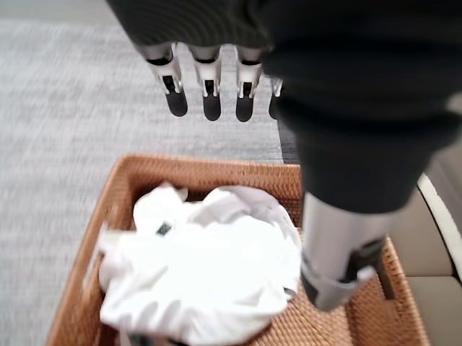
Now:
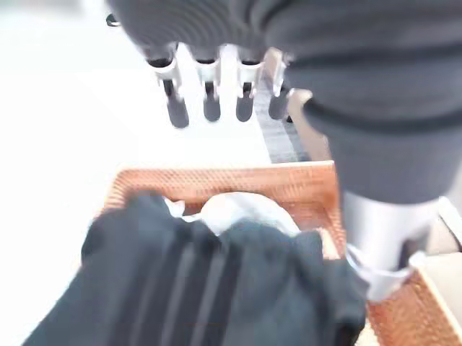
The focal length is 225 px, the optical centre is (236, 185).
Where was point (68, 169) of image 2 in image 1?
[88, 126]
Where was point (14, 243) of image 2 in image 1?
[37, 189]
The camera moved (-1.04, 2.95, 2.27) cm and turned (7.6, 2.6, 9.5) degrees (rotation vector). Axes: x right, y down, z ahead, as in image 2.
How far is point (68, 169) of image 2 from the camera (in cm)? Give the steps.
Match in image 1: (88, 126)
Lens distortion: small
Corrected for the turn = (88, 126) rotated by (-7.6, -2.6, -9.5) degrees = (70, 182)
Parallax in y = 182 - 169 = 13 px
Pixels from centre = 182 - 185 = -3 px
Depth = (focal length * move down - pixels from centre * move ahead) / parallax = (225 * 2.95 - (-3) * 2.27) / 13 = (663.75 - (-6.81)) / 13 = 670.56 / 13 = 51.6 cm
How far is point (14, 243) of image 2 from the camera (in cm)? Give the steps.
Match in image 1: (37, 189)
Lens distortion: small
Corrected for the turn = (37, 189) rotated by (-7.6, -2.6, -9.5) degrees = (20, 256)
Parallax in y = 256 - 243 = 13 px
Pixels from centre = 256 - 185 = 71 px
Depth = (focal length * move down - pixels from centre * move ahead) / parallax = (225 * 2.95 - 71 * 2.27) / 13 = (663.75 - 161.17) / 13 = 502.58 / 13 = 38.7 cm
